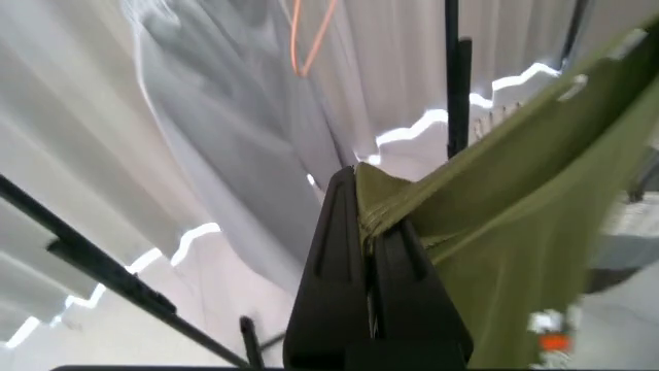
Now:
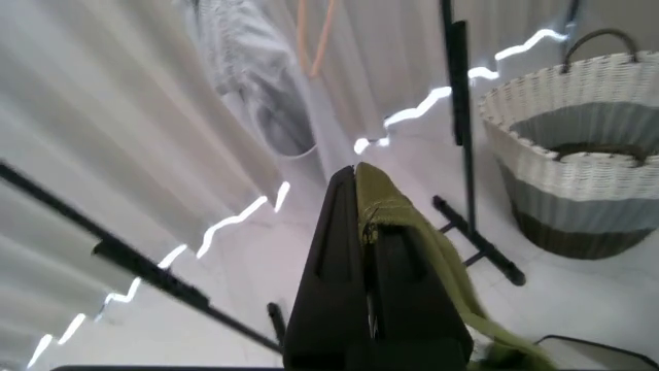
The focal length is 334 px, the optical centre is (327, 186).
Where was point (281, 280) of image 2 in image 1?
[257, 292]
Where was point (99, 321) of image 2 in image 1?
[57, 323]
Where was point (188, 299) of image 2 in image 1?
[153, 307]
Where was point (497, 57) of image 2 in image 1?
[494, 86]
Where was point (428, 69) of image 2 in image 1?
[425, 91]
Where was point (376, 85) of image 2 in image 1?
[372, 101]
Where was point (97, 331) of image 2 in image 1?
[54, 335]
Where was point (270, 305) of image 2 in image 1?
[242, 319]
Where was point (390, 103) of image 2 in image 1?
[384, 121]
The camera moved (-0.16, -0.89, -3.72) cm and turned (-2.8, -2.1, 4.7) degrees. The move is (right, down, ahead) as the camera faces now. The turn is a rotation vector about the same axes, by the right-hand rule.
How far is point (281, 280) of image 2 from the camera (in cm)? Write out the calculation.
Match in image 1: (257, 292)
Lens distortion: small
Corrected for the turn = (257, 292) rotated by (2.8, 2.1, -4.7) degrees = (279, 278)
Disparity in x = 279 - 281 = -2 px, too small to triangulate
Depth ≈ 126.5 cm
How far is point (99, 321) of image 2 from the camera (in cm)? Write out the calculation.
Match in image 1: (57, 323)
Lens distortion: small
Corrected for the turn = (57, 323) rotated by (2.8, 2.1, -4.7) degrees = (92, 321)
Disparity in x = 92 - 99 = -7 px, too small to triangulate
Depth ≈ 145.9 cm
